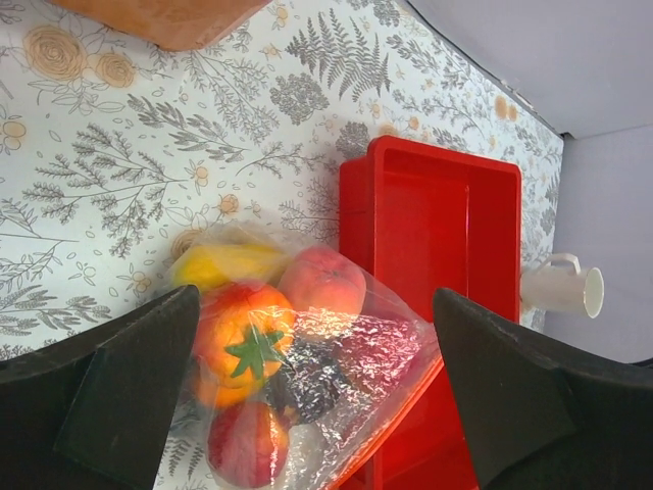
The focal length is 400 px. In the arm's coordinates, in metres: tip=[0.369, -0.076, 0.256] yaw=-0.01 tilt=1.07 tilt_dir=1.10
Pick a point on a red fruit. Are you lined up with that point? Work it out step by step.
Red fruit: at (248, 438)
Where the gripper would land, going straight down: (139, 275)
Error right in the image ≈ 0.053 m
Error up in the image ≈ -0.117 m
Image right, in the arm's axes = (cos(yaw), sin(yaw)) = (cos(-0.01), sin(-0.01)) = (1.000, -0.010)
Image up, in the arm's axes = (-sin(yaw), cos(yaw)) = (0.010, 1.000)
Move = error right × image right + error up × image up = 0.053 × (1.000, -0.010) + (-0.117) × (0.010, 1.000) = (0.052, -0.118) m
Target = tip + move = (0.369, -0.076) + (0.052, -0.118) = (0.421, -0.194) m
Distance to move = √(0.052² + (-0.118)²) = 0.129 m
Lined up (within 0.02 m)? 0.129 ≥ 0.02, so no
